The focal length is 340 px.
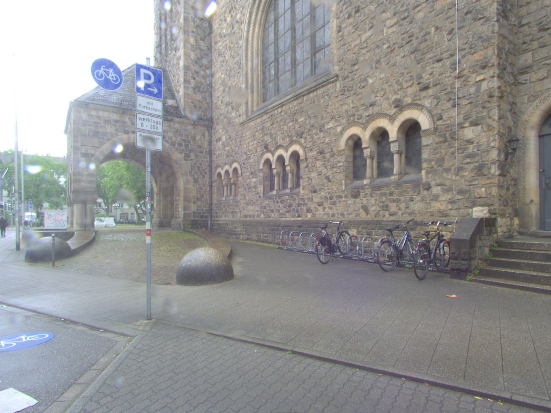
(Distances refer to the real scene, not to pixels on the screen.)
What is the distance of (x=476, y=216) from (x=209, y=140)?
16.2 meters

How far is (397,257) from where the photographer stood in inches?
319

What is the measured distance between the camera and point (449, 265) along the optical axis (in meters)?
7.62

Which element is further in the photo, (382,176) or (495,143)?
(382,176)

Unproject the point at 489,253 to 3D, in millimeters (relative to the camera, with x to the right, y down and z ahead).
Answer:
(4477, 938, 6904)

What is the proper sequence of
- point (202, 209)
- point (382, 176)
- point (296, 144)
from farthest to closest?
1. point (202, 209)
2. point (296, 144)
3. point (382, 176)

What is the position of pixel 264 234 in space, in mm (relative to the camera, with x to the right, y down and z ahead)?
(-494, 1198, 15269)

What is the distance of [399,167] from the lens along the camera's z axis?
9552 mm

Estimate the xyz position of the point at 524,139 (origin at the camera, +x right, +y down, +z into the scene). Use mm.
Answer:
(5820, -1508, 7709)

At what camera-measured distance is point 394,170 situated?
958 centimetres

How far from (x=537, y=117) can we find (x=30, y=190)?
3862 inches

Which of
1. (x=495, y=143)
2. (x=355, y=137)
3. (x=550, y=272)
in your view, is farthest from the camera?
(x=355, y=137)

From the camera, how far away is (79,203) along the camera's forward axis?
17048mm

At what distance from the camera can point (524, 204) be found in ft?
25.2

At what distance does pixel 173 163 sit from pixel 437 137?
15.5 metres

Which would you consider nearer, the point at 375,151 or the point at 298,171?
the point at 375,151

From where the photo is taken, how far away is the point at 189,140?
1998cm

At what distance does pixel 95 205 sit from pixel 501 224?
1763 cm

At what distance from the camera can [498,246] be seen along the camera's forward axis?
7.01m

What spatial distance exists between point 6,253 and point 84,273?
6750 mm

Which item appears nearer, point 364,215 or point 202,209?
point 364,215

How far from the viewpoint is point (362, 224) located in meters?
10.4

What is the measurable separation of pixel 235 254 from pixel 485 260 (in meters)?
7.77
